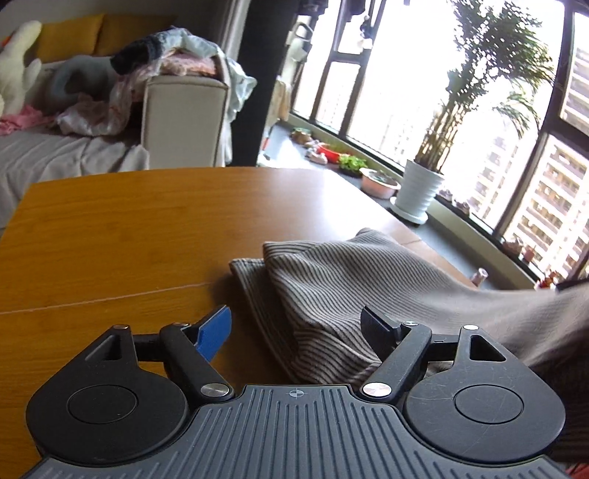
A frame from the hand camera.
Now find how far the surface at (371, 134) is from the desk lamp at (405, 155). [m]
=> no desk lamp in view
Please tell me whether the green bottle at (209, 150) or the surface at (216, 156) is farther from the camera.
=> green bottle not found
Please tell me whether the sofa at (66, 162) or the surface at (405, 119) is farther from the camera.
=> the surface at (405, 119)
